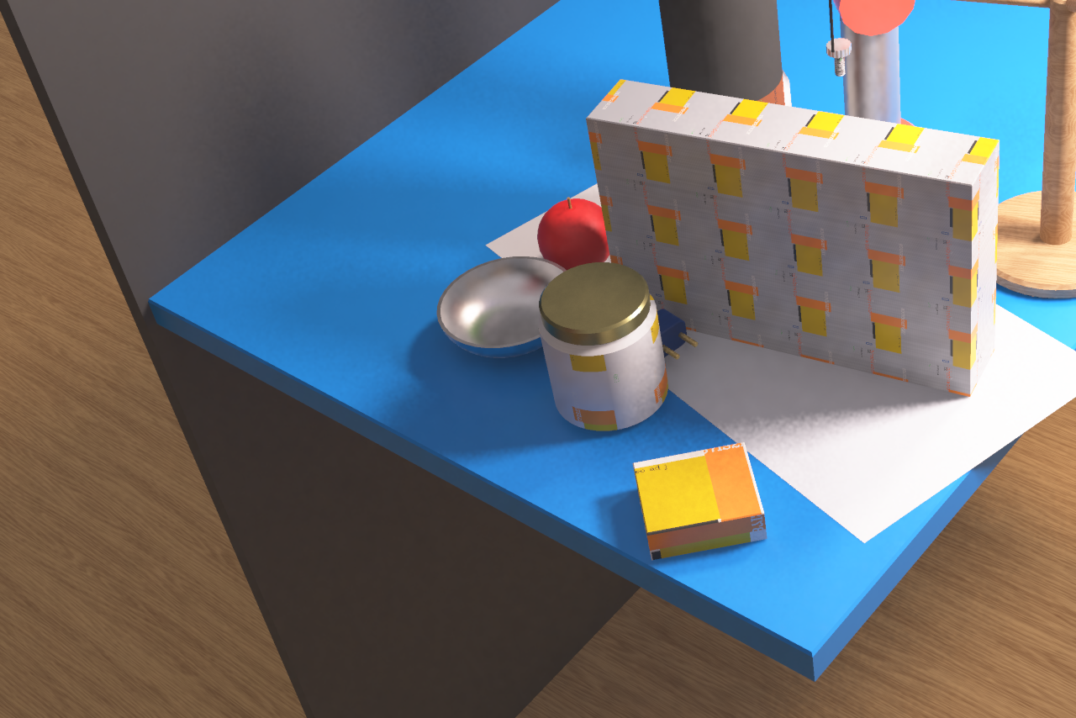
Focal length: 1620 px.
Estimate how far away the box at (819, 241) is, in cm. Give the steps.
Physical size: about 29.8 cm
Edge pixels: (601, 206), (996, 270)
Apparent size = sqrt((996 - 601)^2 + (270 - 206)^2) = 400 px
Distance = focal length * physical size / apparent size = 1620 * 29.8 / 400 = 120.7 cm
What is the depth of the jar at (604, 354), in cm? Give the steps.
Physical size: about 12.5 cm
Edge pixels: (586, 264), (619, 429)
Apparent size = sqrt((619 - 586)^2 + (429 - 264)^2) = 168 px
Distance = focal length * physical size / apparent size = 1620 * 12.5 / 168 = 120.5 cm
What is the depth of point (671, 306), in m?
1.28
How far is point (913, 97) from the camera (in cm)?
147.7
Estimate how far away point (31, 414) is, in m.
2.81
